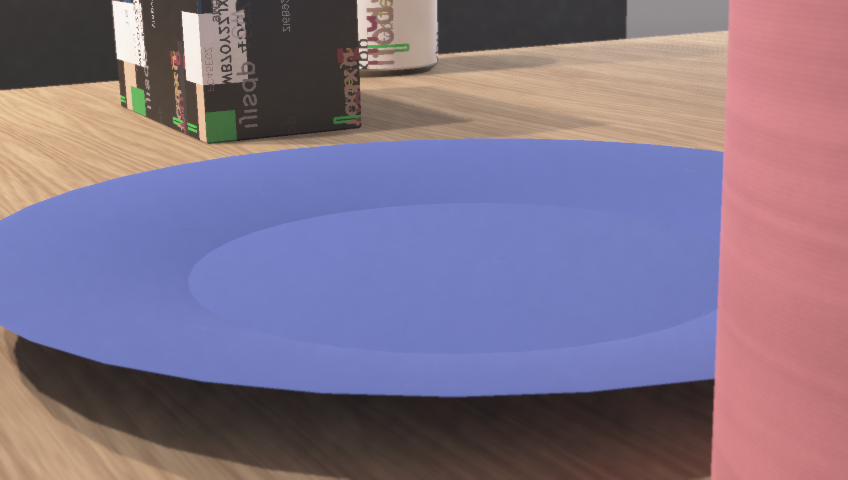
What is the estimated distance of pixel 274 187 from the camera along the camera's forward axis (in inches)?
13.59

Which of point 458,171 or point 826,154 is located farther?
point 458,171

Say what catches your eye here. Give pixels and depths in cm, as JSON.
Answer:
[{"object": "plate", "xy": [385, 268], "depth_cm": 28.3}]

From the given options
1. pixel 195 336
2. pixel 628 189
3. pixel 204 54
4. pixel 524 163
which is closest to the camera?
pixel 195 336

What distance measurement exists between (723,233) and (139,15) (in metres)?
0.435

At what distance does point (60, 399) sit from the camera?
0.219m

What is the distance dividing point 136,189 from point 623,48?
1.751 feet

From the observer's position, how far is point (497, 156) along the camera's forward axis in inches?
14.70

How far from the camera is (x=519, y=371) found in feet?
0.627

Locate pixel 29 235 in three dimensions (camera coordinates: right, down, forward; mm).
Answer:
(-91, -1, 283)

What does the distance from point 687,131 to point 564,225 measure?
18.1 centimetres

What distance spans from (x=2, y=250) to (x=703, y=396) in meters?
0.153

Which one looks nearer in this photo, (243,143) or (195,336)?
(195,336)

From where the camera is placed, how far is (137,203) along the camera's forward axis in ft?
1.051

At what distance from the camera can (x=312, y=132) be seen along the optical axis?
49.8cm

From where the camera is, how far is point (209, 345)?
0.209 m

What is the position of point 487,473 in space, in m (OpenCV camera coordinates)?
(0.010, 0.035, 0.185)

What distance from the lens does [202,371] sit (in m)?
0.189
